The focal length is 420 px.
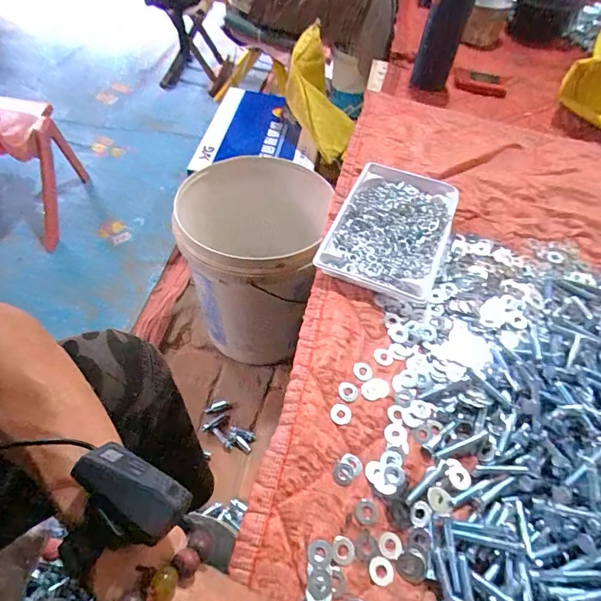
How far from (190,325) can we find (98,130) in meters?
0.76

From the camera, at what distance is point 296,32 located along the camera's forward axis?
1.05 m

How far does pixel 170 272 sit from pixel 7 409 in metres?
0.81

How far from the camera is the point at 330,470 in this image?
414 mm

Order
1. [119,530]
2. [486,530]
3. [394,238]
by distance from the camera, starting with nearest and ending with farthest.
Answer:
[119,530]
[486,530]
[394,238]

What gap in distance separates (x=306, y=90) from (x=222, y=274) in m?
0.49

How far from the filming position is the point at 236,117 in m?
1.07

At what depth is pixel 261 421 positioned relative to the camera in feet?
2.99

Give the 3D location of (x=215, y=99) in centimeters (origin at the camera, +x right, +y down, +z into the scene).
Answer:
(-26.8, -63.5, 135.3)

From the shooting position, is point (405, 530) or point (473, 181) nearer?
point (405, 530)

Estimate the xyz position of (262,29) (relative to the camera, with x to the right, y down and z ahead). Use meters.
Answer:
(-0.099, -0.712, 1.127)

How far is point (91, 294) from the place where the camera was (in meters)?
1.11

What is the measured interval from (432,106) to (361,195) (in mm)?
261

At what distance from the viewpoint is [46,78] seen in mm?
1374

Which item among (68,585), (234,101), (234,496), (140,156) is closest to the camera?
(68,585)

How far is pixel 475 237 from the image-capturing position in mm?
606

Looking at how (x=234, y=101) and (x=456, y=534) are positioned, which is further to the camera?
(x=234, y=101)

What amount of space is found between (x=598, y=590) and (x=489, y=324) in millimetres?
261

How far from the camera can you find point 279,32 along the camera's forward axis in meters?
1.09

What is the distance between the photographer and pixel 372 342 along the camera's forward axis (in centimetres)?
50.8

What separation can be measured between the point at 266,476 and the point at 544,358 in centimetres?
32.5

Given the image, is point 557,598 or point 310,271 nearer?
point 557,598

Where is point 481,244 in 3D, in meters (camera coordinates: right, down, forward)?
(0.255, -0.078, 0.593)
